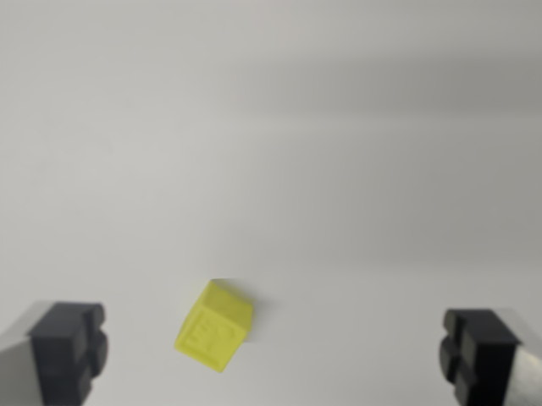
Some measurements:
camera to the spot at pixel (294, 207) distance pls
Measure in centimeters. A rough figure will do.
43
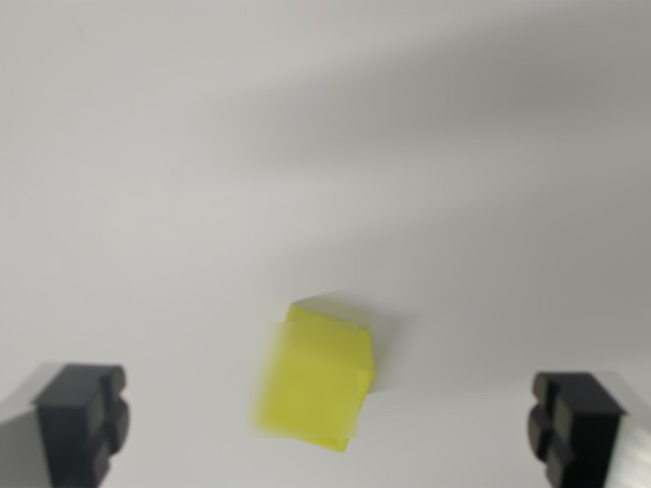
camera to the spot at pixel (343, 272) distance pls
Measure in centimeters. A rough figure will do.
32
